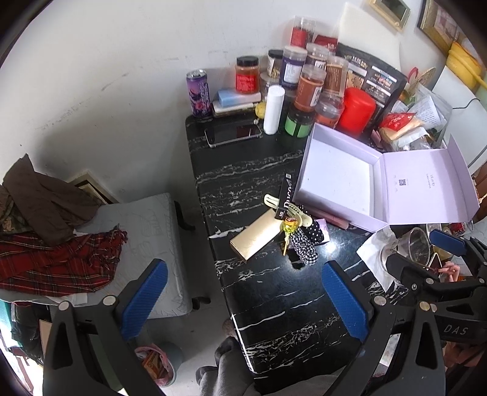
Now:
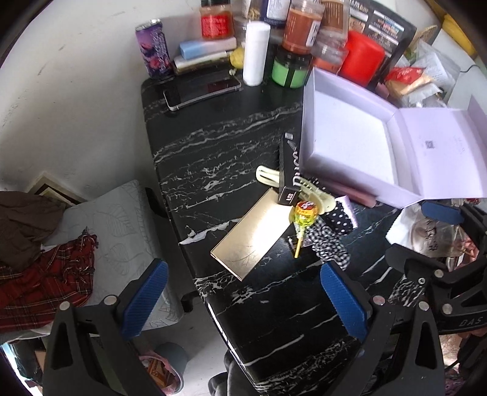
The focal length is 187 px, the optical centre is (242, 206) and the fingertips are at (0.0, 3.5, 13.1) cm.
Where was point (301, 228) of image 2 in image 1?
[287, 233]
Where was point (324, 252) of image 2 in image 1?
[301, 250]
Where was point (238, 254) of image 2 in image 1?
[246, 244]
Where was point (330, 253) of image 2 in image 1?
[305, 252]
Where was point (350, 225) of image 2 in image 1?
[321, 236]
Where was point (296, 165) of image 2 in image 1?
[288, 195]
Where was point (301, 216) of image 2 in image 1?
[286, 225]
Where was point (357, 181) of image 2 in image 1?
[334, 210]
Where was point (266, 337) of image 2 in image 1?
[258, 308]
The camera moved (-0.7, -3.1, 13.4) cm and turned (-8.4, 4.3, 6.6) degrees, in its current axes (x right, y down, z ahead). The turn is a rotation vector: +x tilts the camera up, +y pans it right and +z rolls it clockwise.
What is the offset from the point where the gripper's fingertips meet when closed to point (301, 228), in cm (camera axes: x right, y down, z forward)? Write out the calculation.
Same point in image 1: (287, 233)
Lens distortion: small
Without the rotation = (287, 233) rotated by (8.4, -4.3, -6.6) degrees = (273, 201)
Parallax in x = 273 − 301 = -28 px
Pixels from centre = 273 − 242 = 31 px
Depth = (focal length × move right − pixels from centre × move ahead) / parallax = (187 × (-0.7) − 31 × 13.4) / (-28) = (-130.9 − 415.4) / (-28) = -546.3 / (-28) = 19.5 cm
Right of the camera ≈ 6.3 cm
Down from the camera ≈ 2.4 cm
Offset = (right, down, depth) − fingertips = (6.3, 2.4, 19.5) − (0.0, 3.5, 13.1) = (6.3, -1.1, 6.4) cm
Between the fingers? no
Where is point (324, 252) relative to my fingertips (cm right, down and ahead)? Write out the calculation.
Same point in image 1: (301, 250)
Lens distortion: small
Without the rotation = (301, 250) rotated by (8.4, -4.3, -6.6) degrees = (288, 215)
Parallax in y = 215 − 252 = -37 px
Pixels from centre = 215 − 206 = 9 px
Depth = (focal length × move down − pixels from centre × move ahead) / parallax = (187 × (-3.1) − 9 × 13.4) / (-37) = (-579.7 − 120.6) / (-37) = -700.3 / (-37) = 18.9 cm
Right of the camera ≈ 9.1 cm
Down from the camera ≈ 5.1 cm
Offset = (right, down, depth) − fingertips = (9.1, 5.1, 18.9) − (0.0, 3.5, 13.1) = (9.1, 1.6, 5.8) cm
Between the fingers? no
